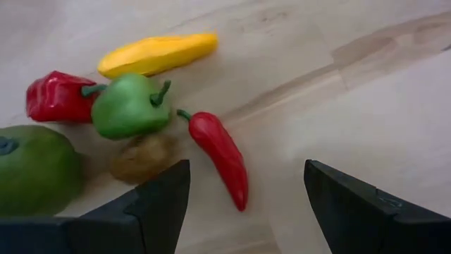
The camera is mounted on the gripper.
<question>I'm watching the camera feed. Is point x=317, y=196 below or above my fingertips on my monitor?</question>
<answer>below</answer>
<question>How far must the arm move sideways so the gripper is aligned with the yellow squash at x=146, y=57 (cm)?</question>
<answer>left 5.0 cm</answer>
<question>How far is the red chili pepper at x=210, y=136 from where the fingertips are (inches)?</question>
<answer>0.9 in</answer>
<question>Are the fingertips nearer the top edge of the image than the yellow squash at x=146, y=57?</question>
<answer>no</answer>
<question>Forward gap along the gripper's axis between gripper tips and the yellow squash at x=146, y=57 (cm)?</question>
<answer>2.1 cm</answer>
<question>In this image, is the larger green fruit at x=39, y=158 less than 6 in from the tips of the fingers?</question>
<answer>yes</answer>
